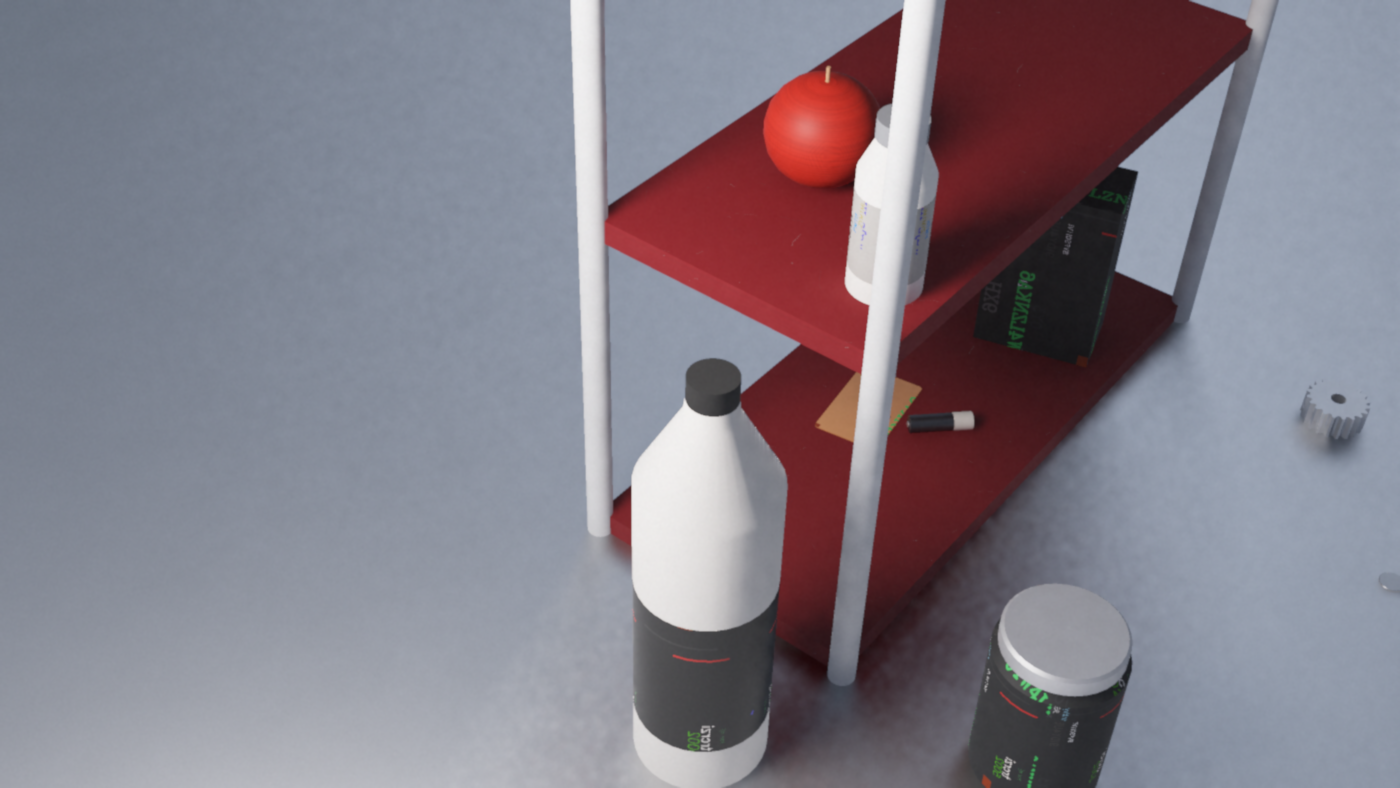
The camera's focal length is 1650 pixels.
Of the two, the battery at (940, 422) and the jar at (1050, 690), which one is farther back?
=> battery
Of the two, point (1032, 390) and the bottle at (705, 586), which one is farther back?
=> point (1032, 390)
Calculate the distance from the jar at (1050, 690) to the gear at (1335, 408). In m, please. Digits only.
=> 0.48
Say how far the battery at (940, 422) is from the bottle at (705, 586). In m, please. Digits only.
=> 0.40
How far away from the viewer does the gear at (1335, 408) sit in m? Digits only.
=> 1.31
